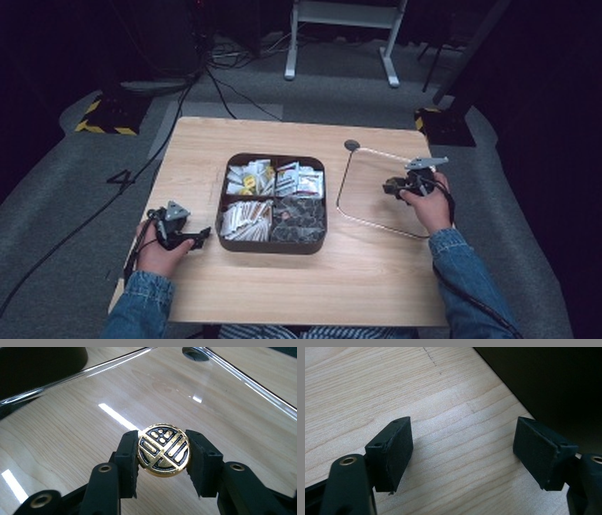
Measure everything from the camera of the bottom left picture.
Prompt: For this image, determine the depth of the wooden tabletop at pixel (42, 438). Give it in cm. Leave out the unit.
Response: 16.6

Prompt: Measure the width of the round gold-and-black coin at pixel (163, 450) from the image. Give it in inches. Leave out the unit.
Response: 1.2

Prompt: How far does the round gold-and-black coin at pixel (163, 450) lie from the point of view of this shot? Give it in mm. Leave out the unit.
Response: 88

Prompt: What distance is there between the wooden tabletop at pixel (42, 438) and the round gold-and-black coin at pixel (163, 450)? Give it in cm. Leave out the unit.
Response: 14.7

